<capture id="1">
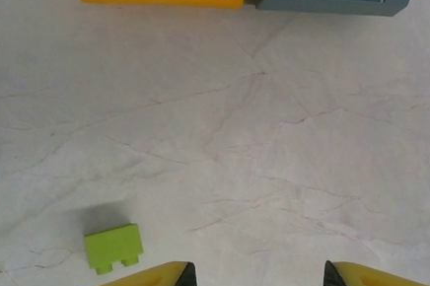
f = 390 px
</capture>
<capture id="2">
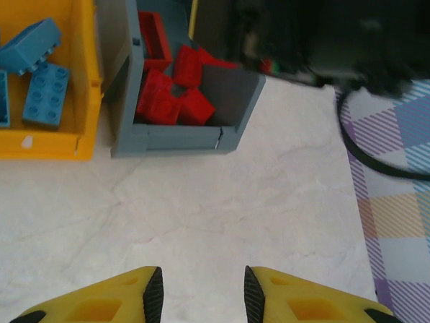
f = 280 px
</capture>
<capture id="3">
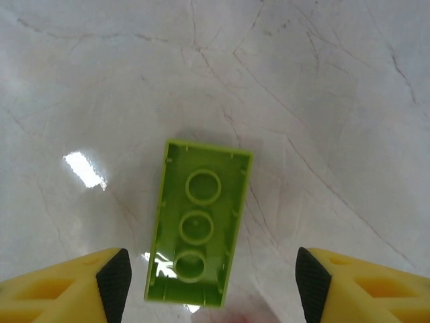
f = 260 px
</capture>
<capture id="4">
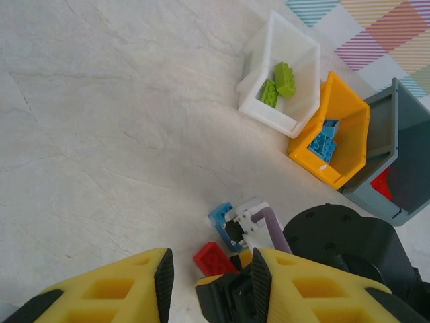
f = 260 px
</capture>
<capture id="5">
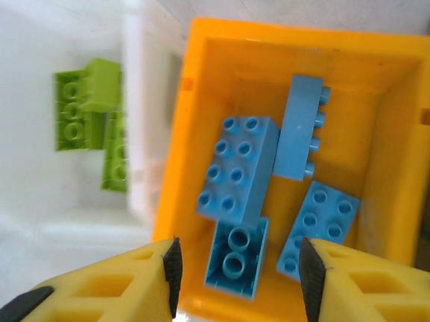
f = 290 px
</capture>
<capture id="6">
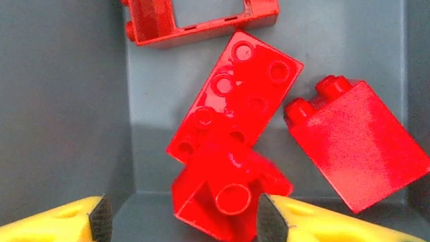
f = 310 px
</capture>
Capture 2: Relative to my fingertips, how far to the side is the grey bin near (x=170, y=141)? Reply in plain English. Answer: Best guess: 1.3 inches to the left.
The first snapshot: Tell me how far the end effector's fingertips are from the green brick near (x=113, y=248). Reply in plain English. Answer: I estimate 6.6 inches.
